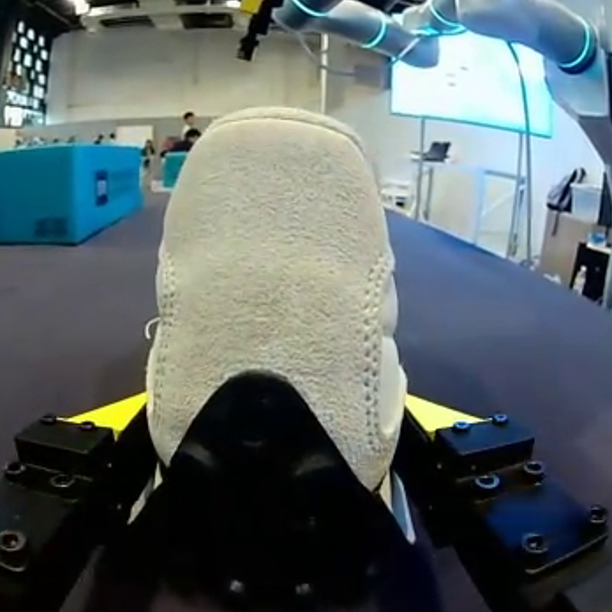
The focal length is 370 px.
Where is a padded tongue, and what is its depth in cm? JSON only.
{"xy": [274, 283], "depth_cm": 8.0}
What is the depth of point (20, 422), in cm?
14.1
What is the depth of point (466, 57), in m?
1.722
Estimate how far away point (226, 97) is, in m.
6.492
